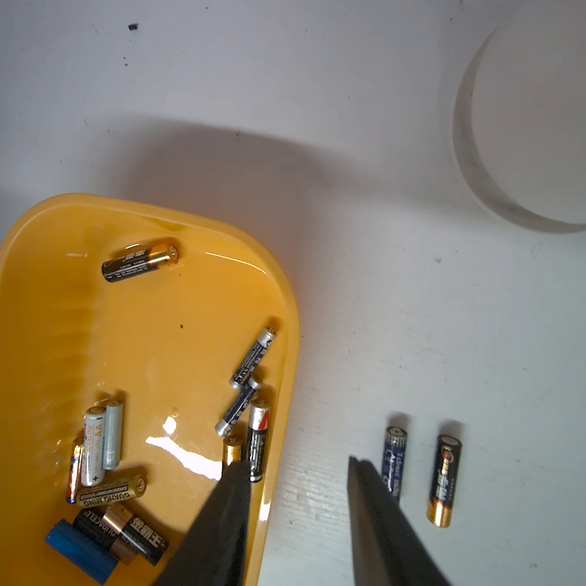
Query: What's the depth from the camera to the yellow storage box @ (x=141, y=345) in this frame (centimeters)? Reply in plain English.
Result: In camera coordinates, the yellow storage box @ (x=141, y=345) has a depth of 23.0 centimetres.
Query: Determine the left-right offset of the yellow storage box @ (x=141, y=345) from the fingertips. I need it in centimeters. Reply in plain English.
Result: Measured left/right from the fingertips, the yellow storage box @ (x=141, y=345) sits 10.8 centimetres to the left.
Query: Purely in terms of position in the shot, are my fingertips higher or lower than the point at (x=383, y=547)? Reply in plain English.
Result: The fingertips are higher in the shot.
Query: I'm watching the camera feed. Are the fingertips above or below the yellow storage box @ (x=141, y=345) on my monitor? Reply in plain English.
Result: The fingertips appear below the yellow storage box @ (x=141, y=345) in the camera image.
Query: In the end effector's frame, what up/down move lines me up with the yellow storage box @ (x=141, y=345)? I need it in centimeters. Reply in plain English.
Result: The up/down offset of the yellow storage box @ (x=141, y=345) from the tool axis, in the gripper's frame, is 4.6 centimetres down.
